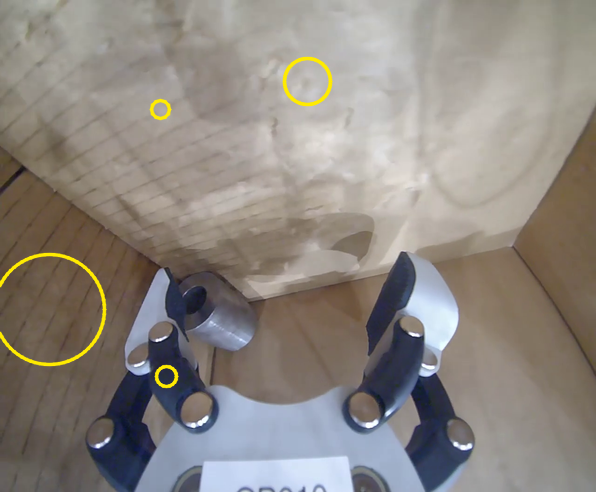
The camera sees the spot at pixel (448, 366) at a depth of 141 millimetres.
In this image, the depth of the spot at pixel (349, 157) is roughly 111 millimetres.
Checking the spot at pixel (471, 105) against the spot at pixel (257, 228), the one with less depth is the spot at pixel (471, 105).
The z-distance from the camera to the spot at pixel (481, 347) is 143 millimetres.
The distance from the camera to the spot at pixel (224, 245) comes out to 157 millimetres.
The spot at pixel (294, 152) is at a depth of 107 millimetres.
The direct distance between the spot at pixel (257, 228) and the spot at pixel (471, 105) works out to 126 millimetres.
